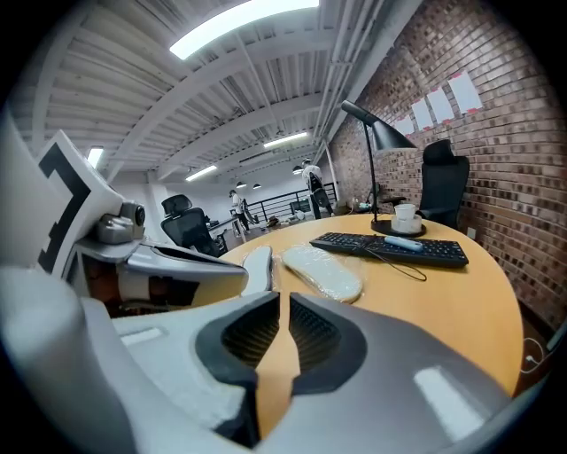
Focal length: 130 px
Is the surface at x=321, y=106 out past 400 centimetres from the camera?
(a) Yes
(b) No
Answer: b
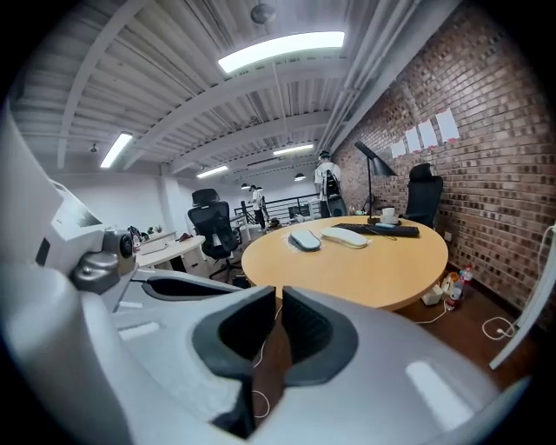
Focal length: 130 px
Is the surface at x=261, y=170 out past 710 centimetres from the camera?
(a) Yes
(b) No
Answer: b
